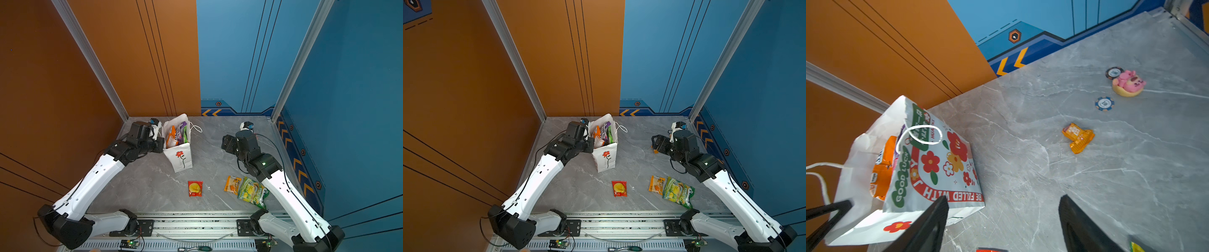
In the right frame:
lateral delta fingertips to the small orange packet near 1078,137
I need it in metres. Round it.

0.19 m right

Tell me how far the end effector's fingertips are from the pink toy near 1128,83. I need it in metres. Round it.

0.40 m

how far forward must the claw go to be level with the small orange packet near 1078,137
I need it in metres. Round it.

0.22 m

